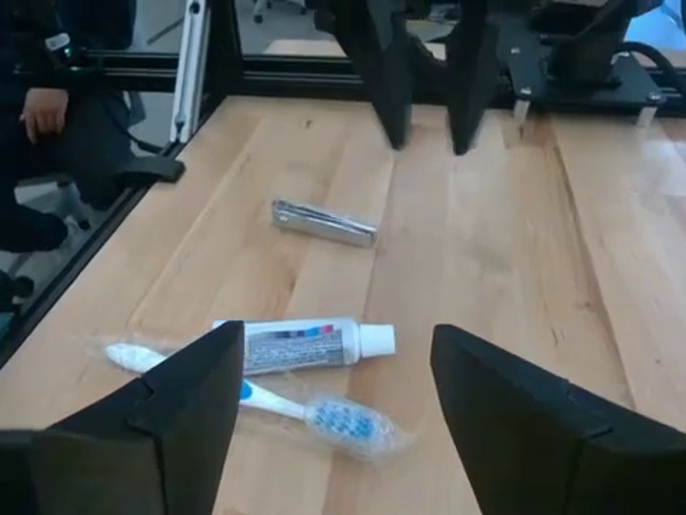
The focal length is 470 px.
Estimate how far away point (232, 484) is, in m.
0.21
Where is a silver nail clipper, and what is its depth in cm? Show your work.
Location: (322, 222)
Endpoints: (271, 210), (377, 237)
Apparent span = sqrt((377 - 271)^2 + (237 - 210)^2) = 109 px
Physical span: about 7.8 cm
Depth = focal length * physical span / apparent span = 470 * 7.8 / 109 = 33.6 cm
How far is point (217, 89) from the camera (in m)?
0.51
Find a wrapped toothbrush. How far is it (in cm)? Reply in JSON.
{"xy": [279, 408], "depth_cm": 23.0}
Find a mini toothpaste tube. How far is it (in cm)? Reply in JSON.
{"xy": [302, 345], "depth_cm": 24.5}
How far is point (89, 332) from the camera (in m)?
0.28
